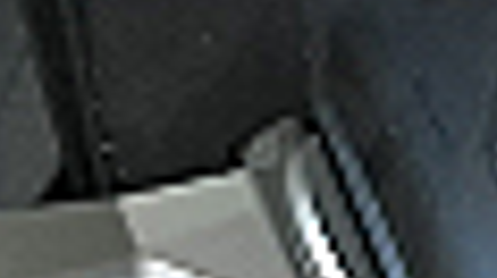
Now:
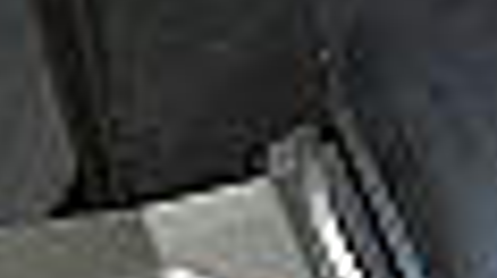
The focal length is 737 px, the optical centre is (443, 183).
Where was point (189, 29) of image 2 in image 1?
[175, 23]
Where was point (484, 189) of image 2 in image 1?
[467, 185]
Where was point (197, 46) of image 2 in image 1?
[183, 40]
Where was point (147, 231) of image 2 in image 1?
[122, 221]
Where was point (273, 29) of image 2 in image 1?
[259, 23]
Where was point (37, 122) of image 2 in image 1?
[22, 114]
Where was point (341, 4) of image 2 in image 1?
out of view
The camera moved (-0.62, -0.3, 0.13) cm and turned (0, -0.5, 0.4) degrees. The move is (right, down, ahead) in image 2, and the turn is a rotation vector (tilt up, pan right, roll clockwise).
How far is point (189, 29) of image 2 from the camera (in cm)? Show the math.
In image 1: (175, 23)
Lens distortion: small
With the camera's turn undone = (175, 23) rotated by (0, 0.5, -0.4) degrees = (181, 25)
Parallax in x = 181 - 189 = -8 px, too small to triangulate
Estimated depth: about 50.7 cm
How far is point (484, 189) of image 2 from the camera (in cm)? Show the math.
In image 1: (467, 185)
Lens distortion: small
With the camera's turn undone = (467, 185) rotated by (0, 0.5, -0.4) degrees = (473, 185)
Parallax in x = 473 - 484 = -11 px
Pixels from centre = 473 - 443 = 30 px
Depth = (focal length * move right - pixels from centre * move ahead) / parallax = (737 * (-0.62) - 30 * 0.13) / (-11) = (-456.94 - 3.9) / (-11) = -460.84 / (-11) = 41.9 cm
